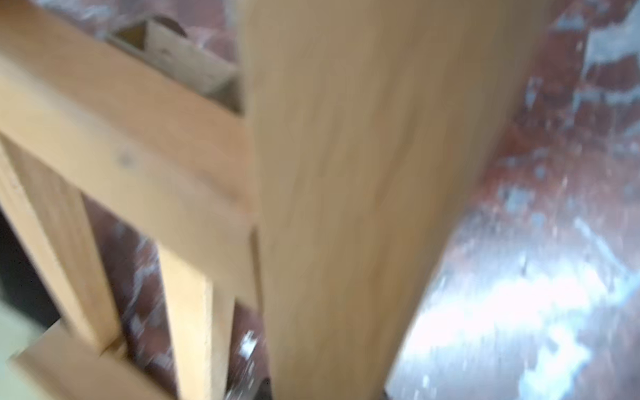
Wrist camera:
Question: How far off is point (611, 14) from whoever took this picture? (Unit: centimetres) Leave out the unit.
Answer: 8.2

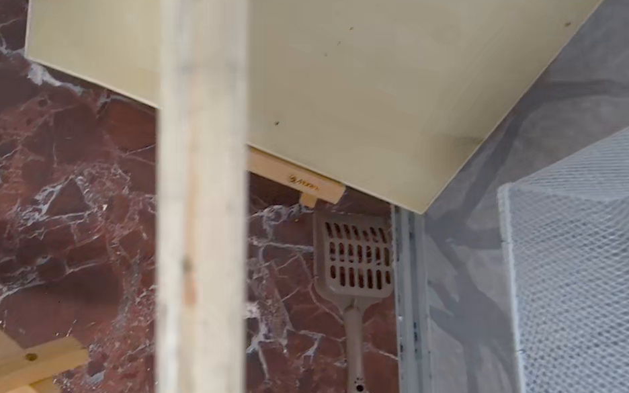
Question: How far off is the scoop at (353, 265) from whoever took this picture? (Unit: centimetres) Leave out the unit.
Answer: 53.0

